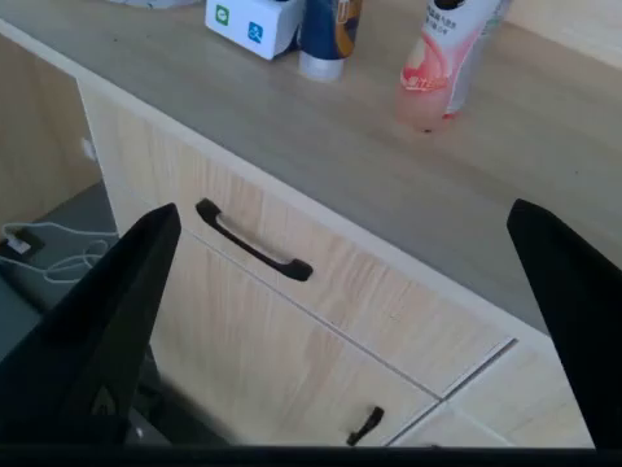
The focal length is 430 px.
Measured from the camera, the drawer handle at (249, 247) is 408 mm away.
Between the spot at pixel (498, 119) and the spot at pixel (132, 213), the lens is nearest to the spot at pixel (498, 119).
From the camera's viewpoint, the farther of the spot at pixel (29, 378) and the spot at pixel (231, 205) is the spot at pixel (231, 205).
